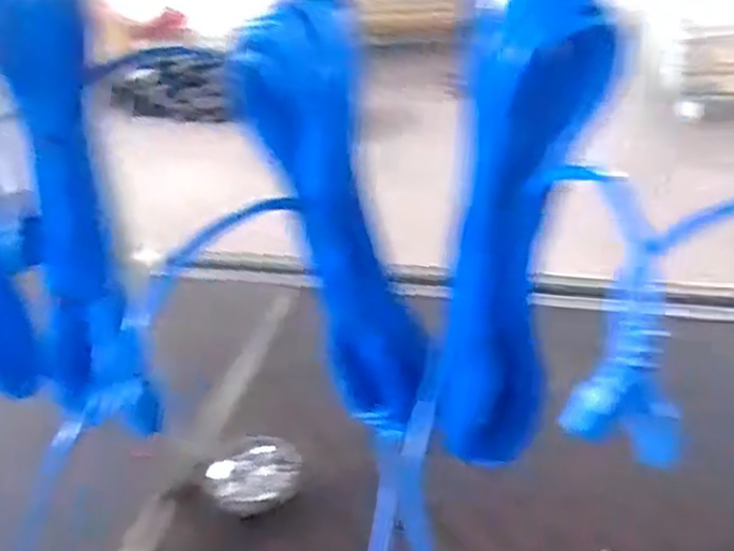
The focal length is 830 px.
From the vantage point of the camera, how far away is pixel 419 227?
566 mm

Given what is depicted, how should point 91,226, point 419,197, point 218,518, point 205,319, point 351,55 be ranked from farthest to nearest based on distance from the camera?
point 205,319 > point 218,518 > point 91,226 > point 419,197 > point 351,55

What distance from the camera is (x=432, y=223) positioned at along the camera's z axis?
56.6 cm

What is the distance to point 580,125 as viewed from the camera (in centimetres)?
46.2

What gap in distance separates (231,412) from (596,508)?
19.36 inches

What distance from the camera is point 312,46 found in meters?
0.474

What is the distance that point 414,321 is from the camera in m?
0.599

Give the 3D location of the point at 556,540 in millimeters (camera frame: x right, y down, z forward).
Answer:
(217, 303, 965)

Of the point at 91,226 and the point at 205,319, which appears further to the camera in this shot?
the point at 205,319

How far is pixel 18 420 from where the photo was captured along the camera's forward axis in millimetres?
884

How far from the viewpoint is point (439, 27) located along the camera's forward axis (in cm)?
50.2

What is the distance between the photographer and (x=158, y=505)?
103.1 centimetres

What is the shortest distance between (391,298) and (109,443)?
575mm

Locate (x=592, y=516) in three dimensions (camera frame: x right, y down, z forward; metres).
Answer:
(0.261, 0.279, 0.979)

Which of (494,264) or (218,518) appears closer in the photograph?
(494,264)

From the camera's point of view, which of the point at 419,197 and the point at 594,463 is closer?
the point at 419,197

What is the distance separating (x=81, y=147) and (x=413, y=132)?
233 millimetres

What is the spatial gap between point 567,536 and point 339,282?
0.546 meters

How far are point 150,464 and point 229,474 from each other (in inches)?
4.55

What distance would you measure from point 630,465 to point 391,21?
2.243 ft

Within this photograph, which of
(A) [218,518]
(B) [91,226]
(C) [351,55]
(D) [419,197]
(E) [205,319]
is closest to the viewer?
(C) [351,55]

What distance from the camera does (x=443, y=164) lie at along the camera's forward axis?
54.7 cm

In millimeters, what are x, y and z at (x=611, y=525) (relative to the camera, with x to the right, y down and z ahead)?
(279, 285, 963)
